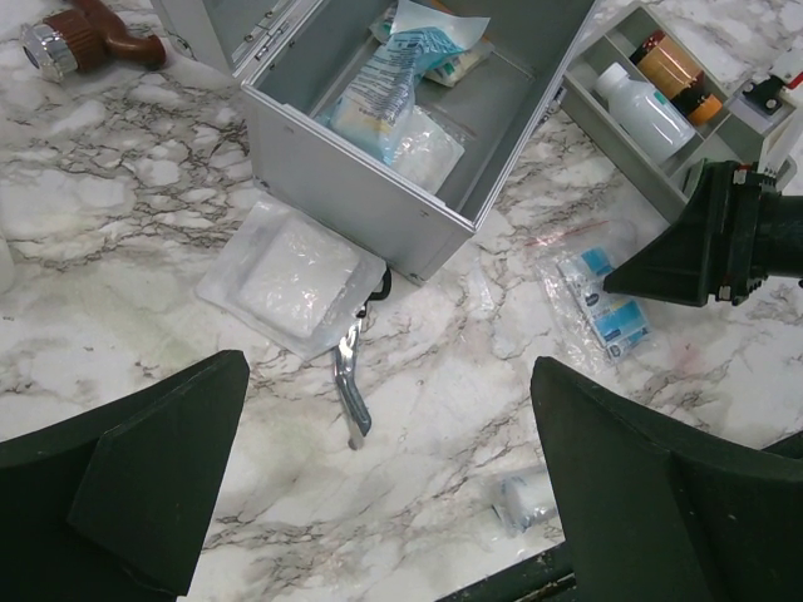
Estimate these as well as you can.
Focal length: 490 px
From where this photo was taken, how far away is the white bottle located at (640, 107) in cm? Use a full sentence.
The photo places the white bottle located at (640, 107) at a depth of 44.5 cm.
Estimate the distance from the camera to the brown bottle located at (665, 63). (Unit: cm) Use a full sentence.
The estimated depth of the brown bottle located at (665, 63) from the camera is 46.6 cm.
